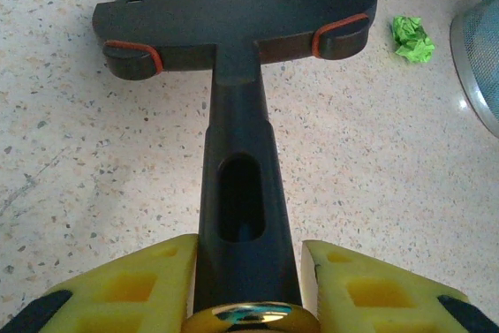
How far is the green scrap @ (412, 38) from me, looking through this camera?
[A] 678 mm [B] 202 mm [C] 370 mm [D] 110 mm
[C] 370 mm
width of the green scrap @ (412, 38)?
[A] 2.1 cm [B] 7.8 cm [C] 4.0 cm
[C] 4.0 cm
